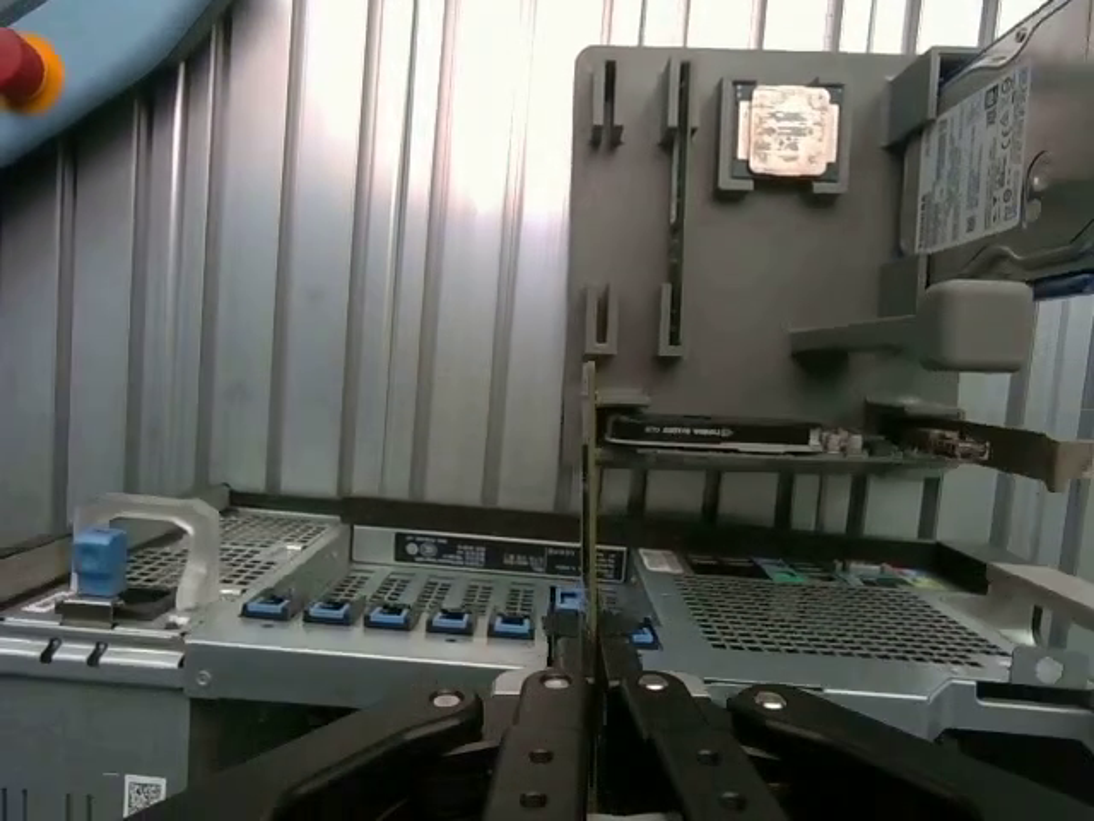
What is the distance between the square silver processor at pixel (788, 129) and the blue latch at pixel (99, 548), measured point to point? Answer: Around 33.7cm.
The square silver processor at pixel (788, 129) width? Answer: Around 4.8cm.
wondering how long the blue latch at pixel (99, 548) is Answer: Around 2.2cm.
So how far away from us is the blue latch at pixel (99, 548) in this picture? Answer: Around 20.3cm.
